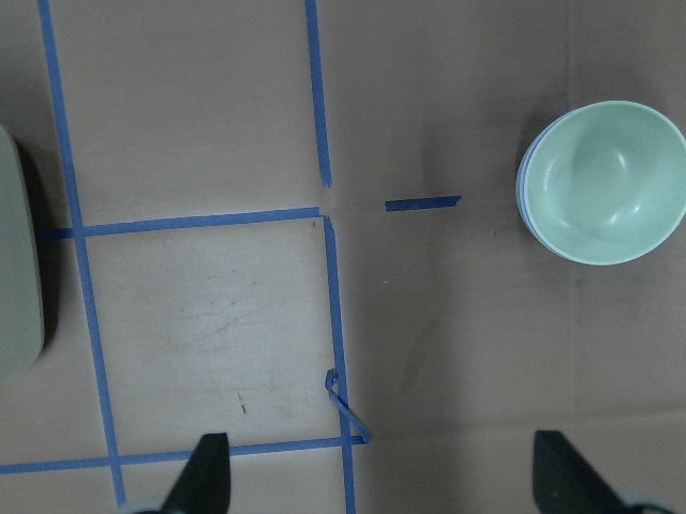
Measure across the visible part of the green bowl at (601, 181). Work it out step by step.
Actual size: about 13.8 cm
Edges: (601, 103), (601, 265)
Apparent size = 265 - 103 = 162 px
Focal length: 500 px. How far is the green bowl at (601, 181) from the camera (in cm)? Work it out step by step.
Distance from the camera = focal length * actual size / apparent size = 500 * 13.8 / 162 = 42.6 cm
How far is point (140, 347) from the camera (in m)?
0.494
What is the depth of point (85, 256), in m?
0.479
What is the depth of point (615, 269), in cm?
49.8
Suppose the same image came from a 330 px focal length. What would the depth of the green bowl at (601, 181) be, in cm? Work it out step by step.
Distance from the camera = focal length * actual size / apparent size = 330 * 13.8 / 162 = 28.1 cm
